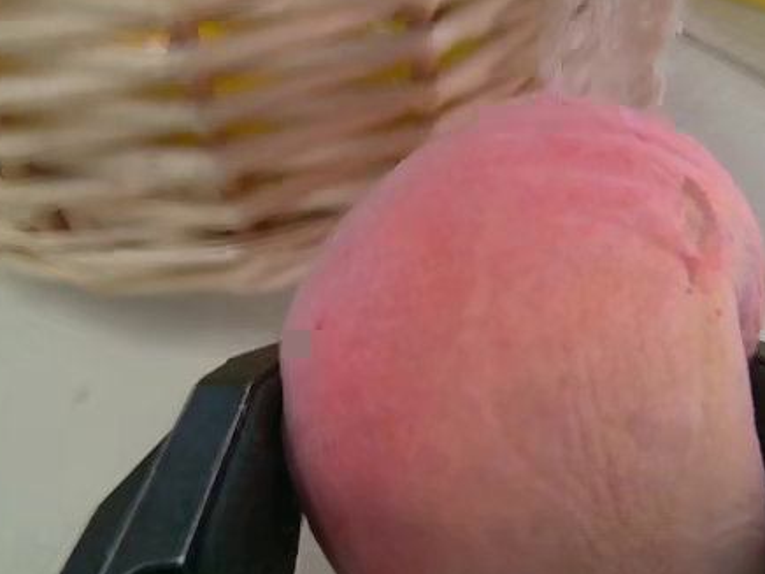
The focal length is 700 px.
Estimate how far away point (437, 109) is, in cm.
12.0
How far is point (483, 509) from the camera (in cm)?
6.4
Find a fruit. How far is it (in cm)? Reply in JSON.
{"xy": [532, 418], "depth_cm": 6.3}
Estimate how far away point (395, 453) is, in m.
0.07
